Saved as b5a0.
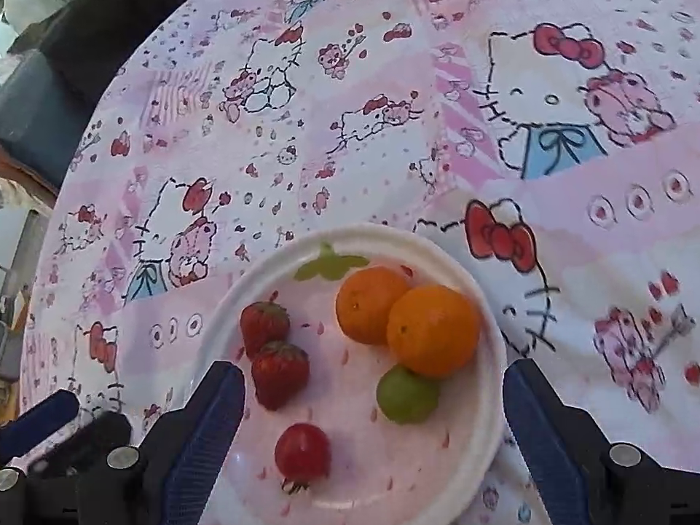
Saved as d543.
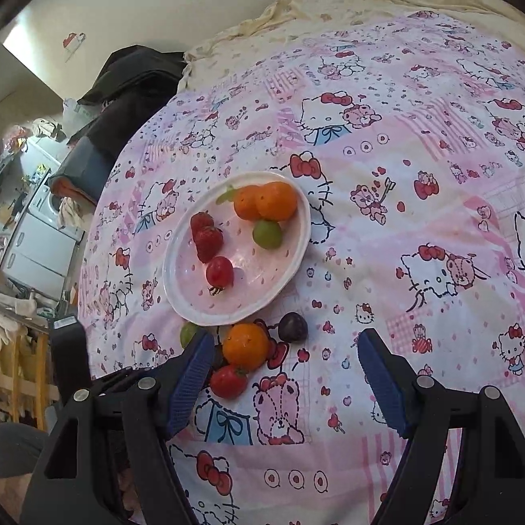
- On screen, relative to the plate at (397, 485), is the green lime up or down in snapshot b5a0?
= up
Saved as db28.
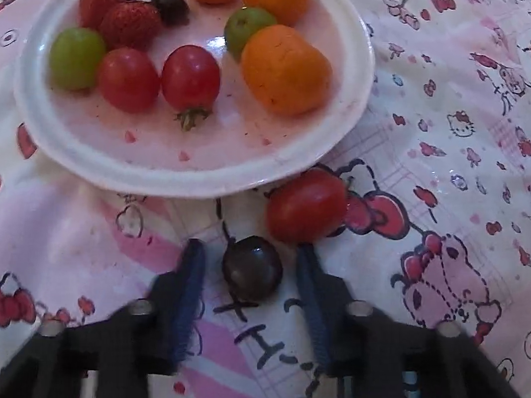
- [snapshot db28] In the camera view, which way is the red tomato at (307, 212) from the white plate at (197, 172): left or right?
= right
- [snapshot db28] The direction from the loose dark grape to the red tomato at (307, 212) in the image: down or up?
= up
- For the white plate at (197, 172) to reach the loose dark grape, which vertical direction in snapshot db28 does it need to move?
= down
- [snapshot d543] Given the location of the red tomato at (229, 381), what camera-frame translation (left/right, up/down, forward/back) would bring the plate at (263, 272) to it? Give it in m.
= left 0.023 / down 0.090 / back 0.079
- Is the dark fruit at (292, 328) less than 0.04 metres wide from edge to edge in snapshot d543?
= Yes.
